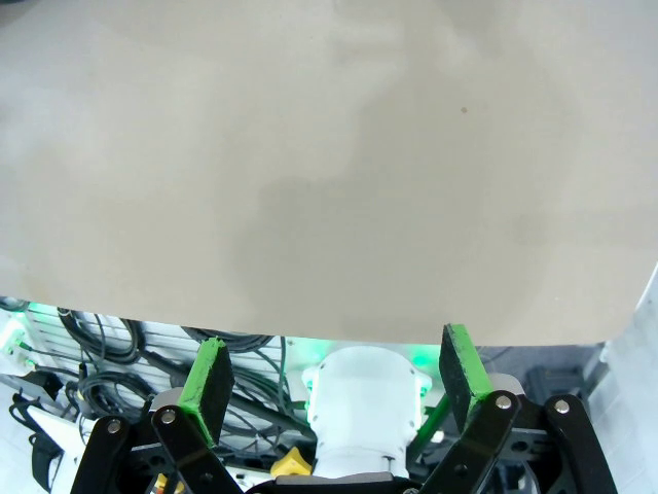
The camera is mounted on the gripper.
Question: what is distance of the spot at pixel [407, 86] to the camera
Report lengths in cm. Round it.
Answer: It's 18 centimetres away.

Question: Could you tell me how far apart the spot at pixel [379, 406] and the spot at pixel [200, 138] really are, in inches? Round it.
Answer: ~14 inches

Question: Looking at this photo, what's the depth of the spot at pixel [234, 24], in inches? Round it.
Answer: Around 7 inches.

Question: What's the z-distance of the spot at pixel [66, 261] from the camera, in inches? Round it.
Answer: That's 11 inches.

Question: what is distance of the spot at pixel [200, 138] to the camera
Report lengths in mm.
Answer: Depth: 212 millimetres.

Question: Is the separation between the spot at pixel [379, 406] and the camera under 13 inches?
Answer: no

